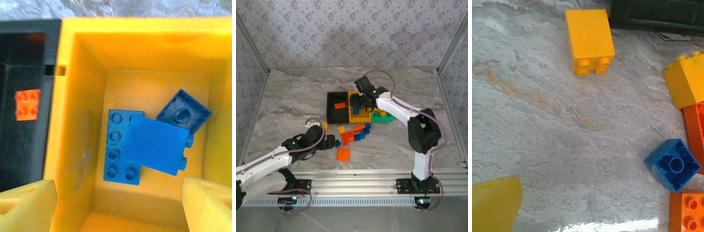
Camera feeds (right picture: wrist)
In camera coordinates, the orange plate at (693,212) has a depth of 15.5 cm.
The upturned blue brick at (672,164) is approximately 3.5 cm in width.
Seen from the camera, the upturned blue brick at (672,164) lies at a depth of 16.4 cm.
